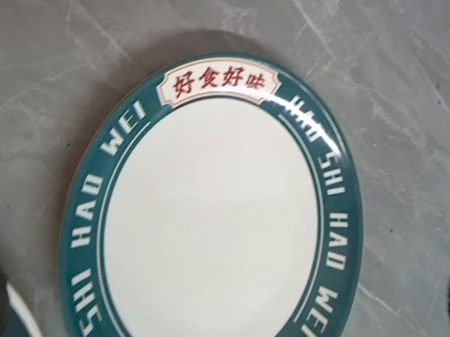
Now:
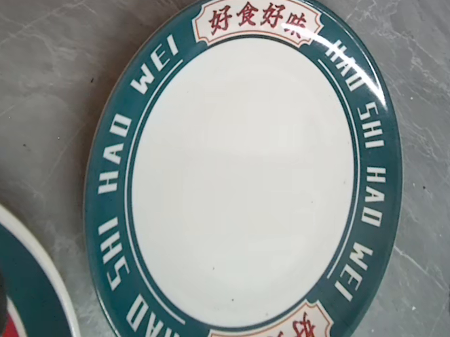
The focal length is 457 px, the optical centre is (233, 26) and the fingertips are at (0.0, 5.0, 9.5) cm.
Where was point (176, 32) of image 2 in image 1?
[142, 98]
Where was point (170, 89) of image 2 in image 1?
[138, 149]
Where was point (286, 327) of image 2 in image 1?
out of view
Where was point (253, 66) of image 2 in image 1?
[216, 123]
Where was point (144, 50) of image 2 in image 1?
[113, 116]
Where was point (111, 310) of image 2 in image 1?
out of view
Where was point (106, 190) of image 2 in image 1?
[79, 244]
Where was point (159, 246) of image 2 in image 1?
[130, 294]
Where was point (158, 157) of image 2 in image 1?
[129, 212]
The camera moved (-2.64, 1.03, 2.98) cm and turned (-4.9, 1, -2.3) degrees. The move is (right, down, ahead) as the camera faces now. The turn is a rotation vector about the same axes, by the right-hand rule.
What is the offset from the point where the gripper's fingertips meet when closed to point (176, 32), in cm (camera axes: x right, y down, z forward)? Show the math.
In image 1: (142, 98)
Lens distortion: small
Without the rotation = (142, 98) rotated by (4.9, -1, 2.3) degrees = (133, 55)
Shift in x = 133 − 176 = -43 px
Pixels from centre = 133 − 233 = -100 px
Depth = (focal length × move right − pixels from centre × move ahead) ÷ shift = (457 × (-2.64) − (-100) × 2.98) ÷ (-43) = (-1206.48 − (-298)) ÷ (-43) = -908.48 ÷ (-43) = 21.1 cm
Right of the camera = (x − centre x) × depth ÷ focal length = (176 − 233) × 21.1 ÷ 457 = -2.6 cm
Down from the camera = (y − centre y) × depth ÷ focal length = (32 − 26) × 21.1 ÷ 457 = 0.3 cm
From the fingertips = (right, down, depth) − fingertips = (-2.6, 0.3, 21.1) − (0.0, 5.0, 9.5) = (-2.6, -4.7, 11.6) cm
Is that point where the fingertips would close? no
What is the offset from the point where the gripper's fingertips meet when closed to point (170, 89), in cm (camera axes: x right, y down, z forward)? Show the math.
In image 1: (138, 149)
Lens distortion: small
Without the rotation = (138, 149) rotated by (4.9, -1, 2.3) degrees = (127, 104)
Shift in x = 127 − 170 = -43 px
Pixels from centre = 127 − 233 = -106 px
Depth = (focal length × move right − pixels from centre × move ahead) ÷ shift = (457 × (-2.64) − (-106) × 2.98) ÷ (-43) = (-1206.48 − (-315.88)) ÷ (-43) = -890.6 ÷ (-43) = 20.7 cm
Right of the camera ≈ -2.9 cm
Down from the camera ≈ 2.7 cm
From the fingertips = (right, down, depth) − fingertips = (-2.9, 2.7, 20.7) − (0.0, 5.0, 9.5) = (-2.9, -2.3, 11.2) cm
Is that point where the fingertips would close? no
